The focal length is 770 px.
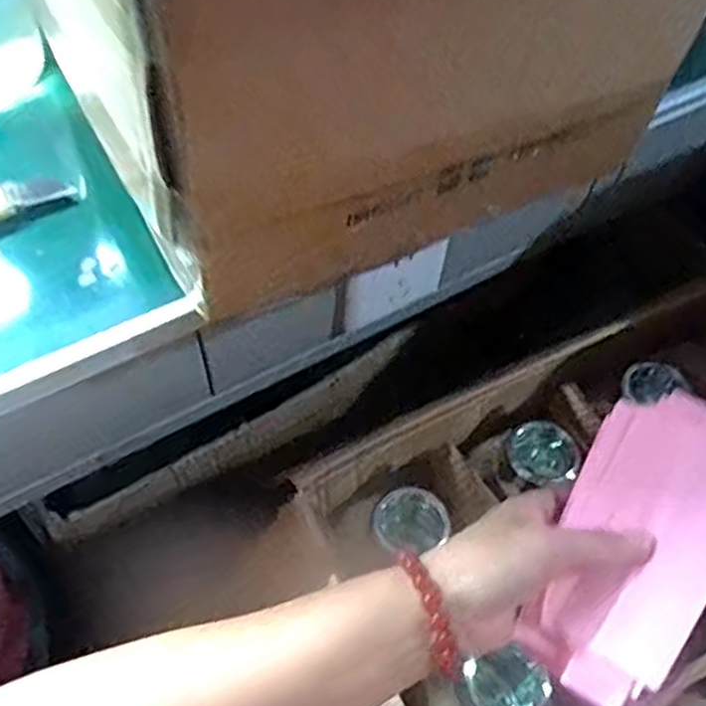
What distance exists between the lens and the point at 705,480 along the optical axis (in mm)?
385

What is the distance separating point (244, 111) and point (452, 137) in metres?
0.11

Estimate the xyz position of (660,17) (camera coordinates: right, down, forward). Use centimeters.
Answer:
(14.5, -15.8, 36.5)

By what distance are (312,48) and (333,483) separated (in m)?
0.32

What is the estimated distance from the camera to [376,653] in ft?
1.17

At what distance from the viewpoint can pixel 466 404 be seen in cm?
56.1

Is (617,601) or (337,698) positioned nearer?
(337,698)

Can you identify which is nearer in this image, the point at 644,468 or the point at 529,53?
the point at 529,53

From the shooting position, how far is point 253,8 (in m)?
0.26

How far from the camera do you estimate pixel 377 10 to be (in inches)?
11.41

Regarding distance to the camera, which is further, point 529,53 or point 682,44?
point 682,44

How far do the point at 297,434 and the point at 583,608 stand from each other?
1.083 feet

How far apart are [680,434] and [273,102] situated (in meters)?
0.26

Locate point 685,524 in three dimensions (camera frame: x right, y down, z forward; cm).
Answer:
(16.8, 8.7, 38.2)

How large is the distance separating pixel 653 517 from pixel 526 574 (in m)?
0.08

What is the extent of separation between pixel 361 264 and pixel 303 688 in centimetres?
21.1

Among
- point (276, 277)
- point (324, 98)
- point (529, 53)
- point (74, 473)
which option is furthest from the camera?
point (74, 473)

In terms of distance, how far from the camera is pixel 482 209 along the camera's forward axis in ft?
1.42

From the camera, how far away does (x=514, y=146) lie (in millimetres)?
392

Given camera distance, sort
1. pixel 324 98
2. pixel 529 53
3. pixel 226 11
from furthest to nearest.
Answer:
pixel 529 53 → pixel 324 98 → pixel 226 11

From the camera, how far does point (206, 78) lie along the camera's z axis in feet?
0.91

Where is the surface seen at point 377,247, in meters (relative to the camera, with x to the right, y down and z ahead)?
(0.013, -0.056, 0.406)

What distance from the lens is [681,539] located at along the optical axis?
38.1cm
